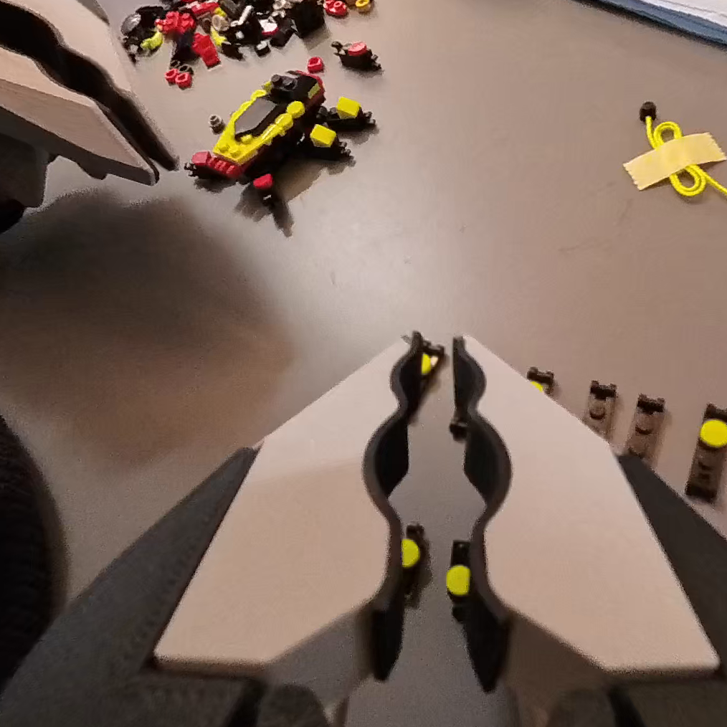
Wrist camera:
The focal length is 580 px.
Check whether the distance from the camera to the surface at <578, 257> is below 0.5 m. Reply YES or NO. YES
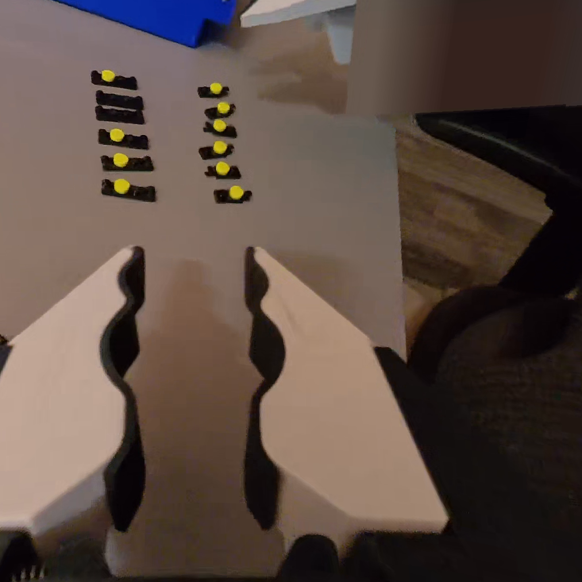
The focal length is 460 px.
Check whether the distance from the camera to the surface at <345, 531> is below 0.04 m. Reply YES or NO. NO
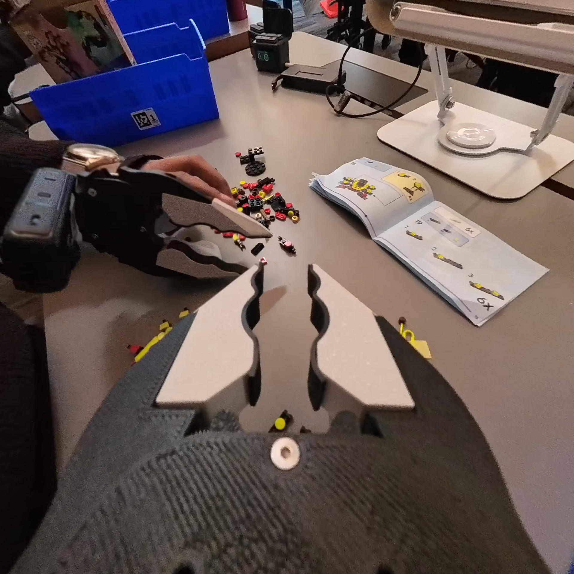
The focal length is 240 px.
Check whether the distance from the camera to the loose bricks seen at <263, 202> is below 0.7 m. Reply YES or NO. YES
